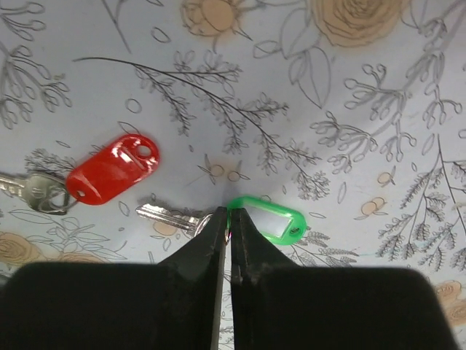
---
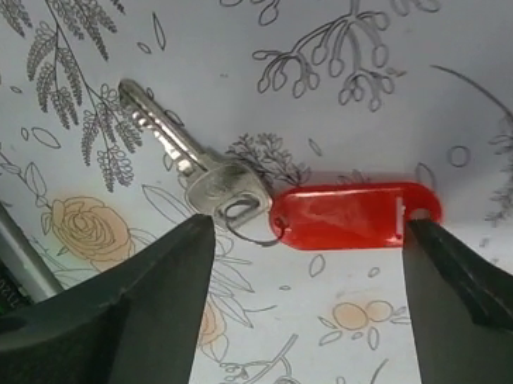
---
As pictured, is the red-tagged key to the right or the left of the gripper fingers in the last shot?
right
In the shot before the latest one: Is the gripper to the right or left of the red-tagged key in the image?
right
